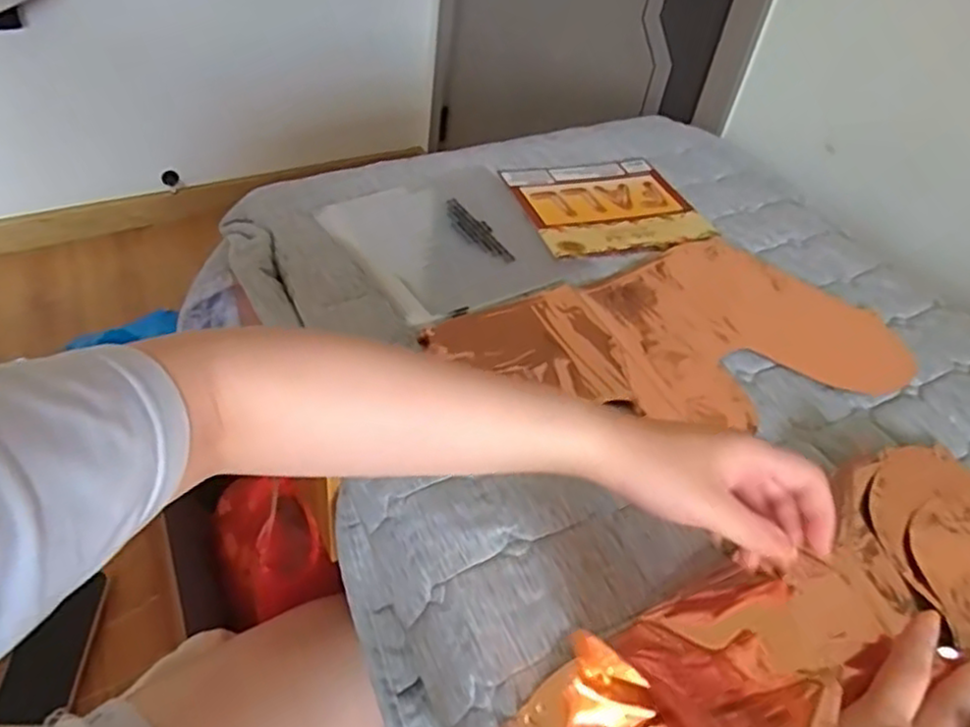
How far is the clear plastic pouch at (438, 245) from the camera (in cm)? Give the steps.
Opposite edges: (316, 215), (561, 279)
Physical span: about 24.9 cm
Apparent span = sqrt((561 - 316)^2 + (279 - 215)^2) = 253 px
Focal length: about 700 px
Depth = focal length * physical span / apparent span = 700 * 24.9 / 253 = 68.9 cm
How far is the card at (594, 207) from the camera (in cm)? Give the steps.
Opposite edges: (499, 174), (715, 234)
Physical span: about 24.5 cm
Apparent span = sqrt((715 - 499)^2 + (234 - 174)^2) = 224 px
Depth = focal length * physical span / apparent span = 700 * 24.5 / 224 = 76.6 cm
